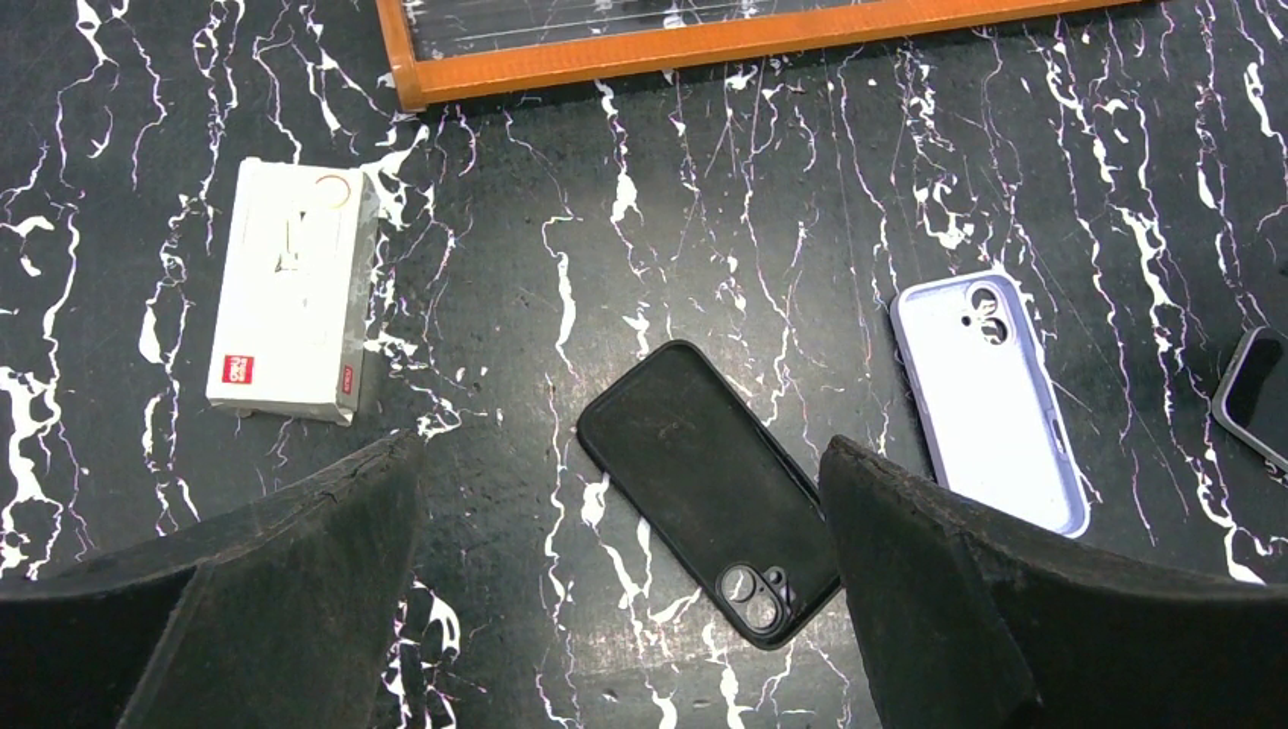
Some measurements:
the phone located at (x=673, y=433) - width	7.6 cm.
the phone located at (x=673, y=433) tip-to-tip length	15.3 cm.
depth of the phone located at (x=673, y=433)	33.3 cm.
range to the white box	29.3 cm.
